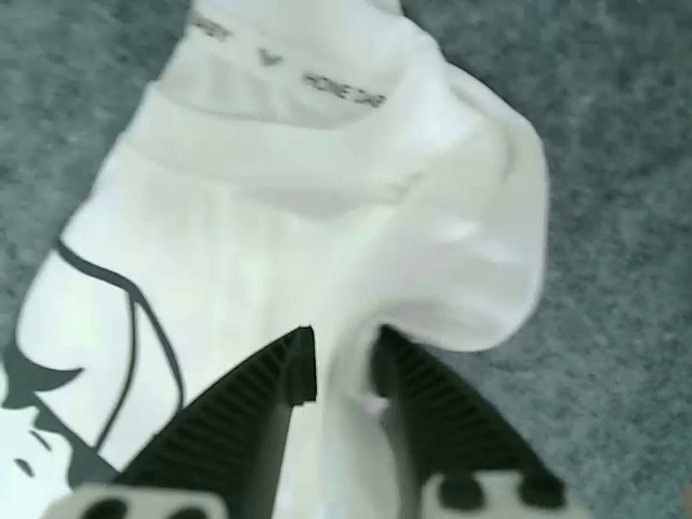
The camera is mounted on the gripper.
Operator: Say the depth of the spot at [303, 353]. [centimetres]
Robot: 12 cm
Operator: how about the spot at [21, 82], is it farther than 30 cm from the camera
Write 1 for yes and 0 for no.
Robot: 0
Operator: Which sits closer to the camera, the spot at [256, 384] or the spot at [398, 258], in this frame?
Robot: the spot at [256, 384]
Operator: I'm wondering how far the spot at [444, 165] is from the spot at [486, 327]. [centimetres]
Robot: 5 cm
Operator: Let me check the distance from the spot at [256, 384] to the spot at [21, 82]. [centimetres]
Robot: 13 cm
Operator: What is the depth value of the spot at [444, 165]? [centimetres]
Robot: 13 cm
